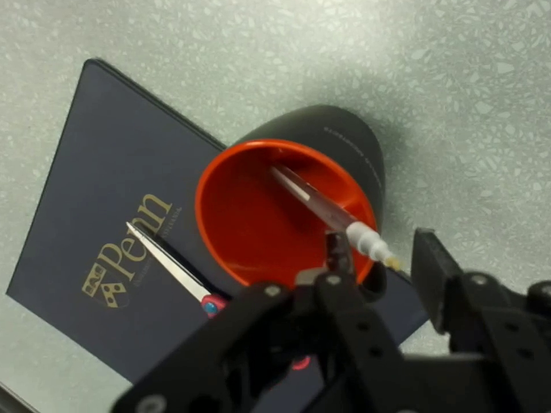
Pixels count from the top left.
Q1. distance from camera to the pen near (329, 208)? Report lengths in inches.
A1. Close to 8 inches.

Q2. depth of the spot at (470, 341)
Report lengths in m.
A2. Approximately 0.11 metres.

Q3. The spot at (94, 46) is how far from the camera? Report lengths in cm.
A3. I'd estimate 28 centimetres.

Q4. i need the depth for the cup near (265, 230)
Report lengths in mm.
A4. Approximately 250 millimetres.

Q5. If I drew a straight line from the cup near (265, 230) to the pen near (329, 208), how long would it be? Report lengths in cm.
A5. The distance is about 6 centimetres.

